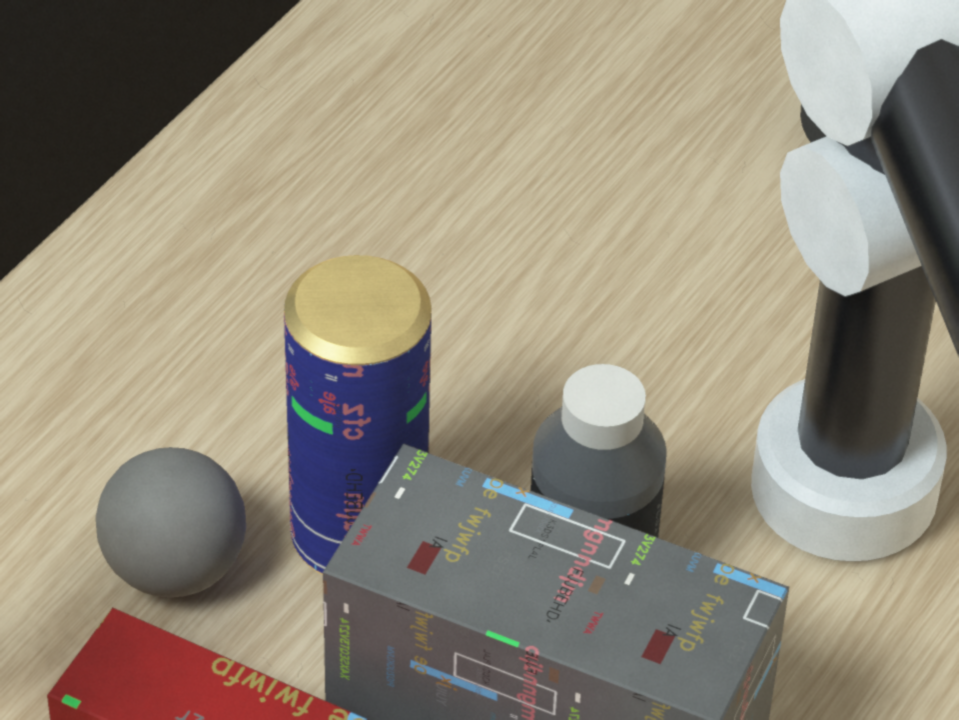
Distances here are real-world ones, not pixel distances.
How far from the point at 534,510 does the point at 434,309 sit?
209mm

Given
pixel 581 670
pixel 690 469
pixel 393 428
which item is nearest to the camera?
pixel 581 670

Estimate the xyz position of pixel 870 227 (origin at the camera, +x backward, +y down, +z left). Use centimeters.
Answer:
(-112.6, -4.6, -13.5)

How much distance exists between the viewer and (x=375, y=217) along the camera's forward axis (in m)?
1.381

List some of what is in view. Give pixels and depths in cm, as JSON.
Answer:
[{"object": "can", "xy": [351, 390], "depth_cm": 116.2}]

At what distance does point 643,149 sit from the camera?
1412 millimetres

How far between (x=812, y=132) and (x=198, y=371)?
0.291 meters

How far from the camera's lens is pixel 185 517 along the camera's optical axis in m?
1.205

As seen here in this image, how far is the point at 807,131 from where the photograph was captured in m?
1.411

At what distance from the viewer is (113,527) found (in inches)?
47.68

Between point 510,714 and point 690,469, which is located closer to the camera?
point 510,714

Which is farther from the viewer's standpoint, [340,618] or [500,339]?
[500,339]

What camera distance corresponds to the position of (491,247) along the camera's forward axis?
4.497ft

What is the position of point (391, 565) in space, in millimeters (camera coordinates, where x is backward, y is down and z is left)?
(-1137, 72, 31)

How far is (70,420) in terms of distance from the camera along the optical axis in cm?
130.1

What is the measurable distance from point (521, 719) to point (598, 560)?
62mm

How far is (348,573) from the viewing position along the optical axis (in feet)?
3.720

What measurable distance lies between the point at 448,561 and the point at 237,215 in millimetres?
289
